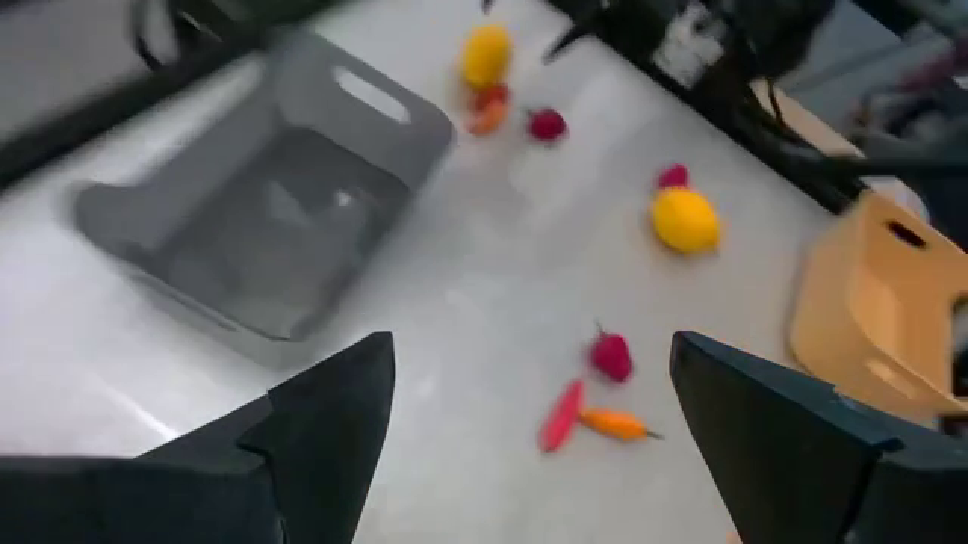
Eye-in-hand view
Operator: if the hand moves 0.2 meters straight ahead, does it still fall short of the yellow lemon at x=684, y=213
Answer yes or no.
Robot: yes
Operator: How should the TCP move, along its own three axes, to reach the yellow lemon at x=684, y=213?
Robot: right by 0.169 meters, down by 0.043 meters, forward by 0.346 meters
